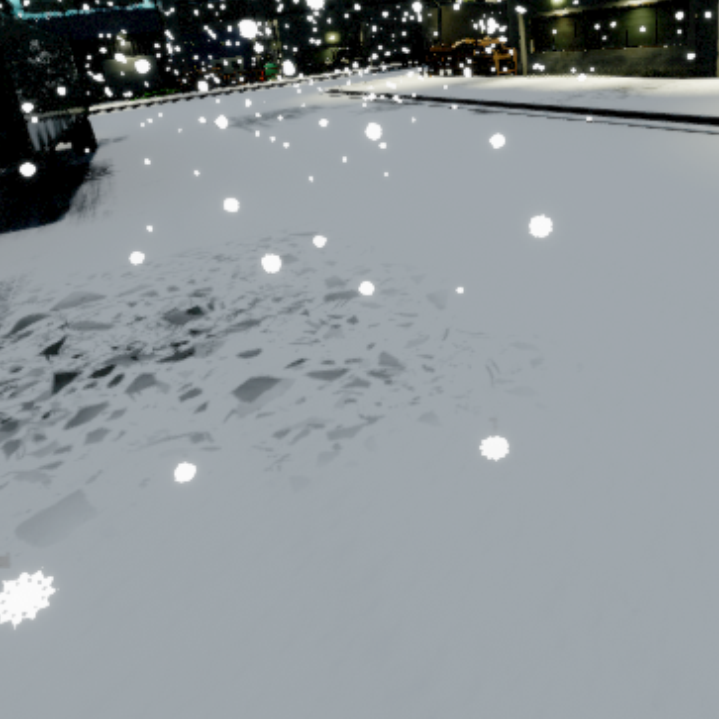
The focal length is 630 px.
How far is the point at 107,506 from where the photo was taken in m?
4.44

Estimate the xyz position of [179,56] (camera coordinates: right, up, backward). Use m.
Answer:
(-16.56, 28.25, -57.52)

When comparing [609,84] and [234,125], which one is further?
[234,125]

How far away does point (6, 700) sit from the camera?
3316 millimetres

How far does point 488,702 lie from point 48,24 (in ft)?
231

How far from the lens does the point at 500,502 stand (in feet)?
12.3

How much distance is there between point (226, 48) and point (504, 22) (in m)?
30.9

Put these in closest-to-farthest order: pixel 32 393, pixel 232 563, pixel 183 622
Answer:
pixel 183 622 → pixel 232 563 → pixel 32 393

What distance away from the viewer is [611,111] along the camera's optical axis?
1447 centimetres

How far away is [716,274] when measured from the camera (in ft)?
19.3

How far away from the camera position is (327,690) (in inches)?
118

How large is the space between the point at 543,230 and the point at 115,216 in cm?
1041

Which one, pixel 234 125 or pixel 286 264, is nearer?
pixel 286 264

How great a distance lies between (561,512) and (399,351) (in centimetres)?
236

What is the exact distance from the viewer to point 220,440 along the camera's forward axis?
192 inches

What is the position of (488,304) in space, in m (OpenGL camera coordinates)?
(1.29, 0.57, -6.16)

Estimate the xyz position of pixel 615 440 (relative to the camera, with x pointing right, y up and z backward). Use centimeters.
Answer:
(164, -50, -400)

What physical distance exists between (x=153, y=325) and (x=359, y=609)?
467 centimetres

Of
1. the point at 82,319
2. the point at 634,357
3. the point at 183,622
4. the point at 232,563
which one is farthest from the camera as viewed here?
the point at 82,319

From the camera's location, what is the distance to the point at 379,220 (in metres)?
9.50

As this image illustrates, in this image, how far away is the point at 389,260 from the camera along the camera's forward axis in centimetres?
780

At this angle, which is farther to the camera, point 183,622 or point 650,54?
point 650,54

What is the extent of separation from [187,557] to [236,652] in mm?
780
